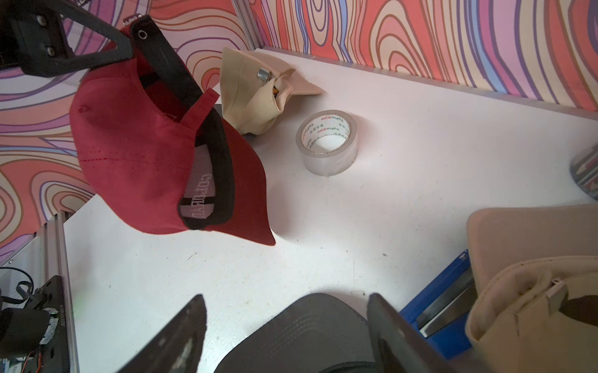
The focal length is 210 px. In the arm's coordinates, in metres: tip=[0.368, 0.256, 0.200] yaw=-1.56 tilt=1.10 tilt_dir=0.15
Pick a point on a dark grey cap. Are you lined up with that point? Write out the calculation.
Dark grey cap: at (307, 332)
Where the gripper would land if lowered straight down: (332, 329)
Offset right in the image ≈ -0.029 m
Offset up in the image ≈ -0.002 m
Image right, in the arm's axes = (cos(yaw), sin(yaw)) = (cos(-1.56), sin(-1.56)) = (0.011, -1.000)
Image up, in the arm's axes = (-sin(yaw), cos(yaw)) = (1.000, 0.011)
Move = offset right * image right + offset up * image up = -0.029 * (0.011, -1.000) + (-0.002) * (1.000, 0.011) = (-0.002, 0.029) m
Goal = tip + move = (0.368, 0.256) + (-0.002, 0.029) = (0.366, 0.285) m
Distance to move = sqrt((-0.002)^2 + 0.029^2) = 0.029 m
Lined up (within 0.02 m)? 0.029 >= 0.02, so no
